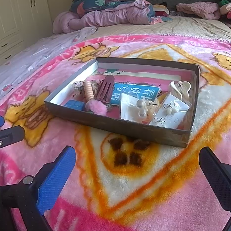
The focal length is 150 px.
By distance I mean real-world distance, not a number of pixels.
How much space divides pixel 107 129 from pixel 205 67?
0.34m

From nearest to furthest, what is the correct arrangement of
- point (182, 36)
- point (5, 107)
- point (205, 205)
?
1. point (205, 205)
2. point (5, 107)
3. point (182, 36)

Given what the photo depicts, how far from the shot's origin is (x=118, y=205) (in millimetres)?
178

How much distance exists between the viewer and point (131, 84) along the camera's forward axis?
367 millimetres

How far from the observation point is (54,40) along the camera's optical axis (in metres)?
1.12

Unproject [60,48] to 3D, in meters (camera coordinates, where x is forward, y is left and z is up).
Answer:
(0.819, 0.342, 0.391)

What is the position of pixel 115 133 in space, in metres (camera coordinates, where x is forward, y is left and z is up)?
(0.262, 0.001, -0.032)

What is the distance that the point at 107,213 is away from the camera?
0.17 m

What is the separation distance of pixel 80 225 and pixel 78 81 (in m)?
0.34

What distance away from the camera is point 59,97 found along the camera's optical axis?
35.6 cm

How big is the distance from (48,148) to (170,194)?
0.723ft

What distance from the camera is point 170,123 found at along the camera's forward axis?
0.23 meters

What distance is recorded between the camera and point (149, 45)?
58.5 cm

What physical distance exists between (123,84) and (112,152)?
0.625 ft

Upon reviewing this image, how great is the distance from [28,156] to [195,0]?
2119 millimetres

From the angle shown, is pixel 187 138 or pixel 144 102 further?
pixel 144 102

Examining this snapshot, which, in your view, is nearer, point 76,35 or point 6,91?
point 6,91

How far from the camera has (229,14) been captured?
944 mm

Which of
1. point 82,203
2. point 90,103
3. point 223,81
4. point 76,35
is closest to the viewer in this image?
point 82,203

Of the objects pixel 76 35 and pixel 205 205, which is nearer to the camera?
pixel 205 205

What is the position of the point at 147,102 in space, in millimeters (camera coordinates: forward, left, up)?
(264, -57, 23)

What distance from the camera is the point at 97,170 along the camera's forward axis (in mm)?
222
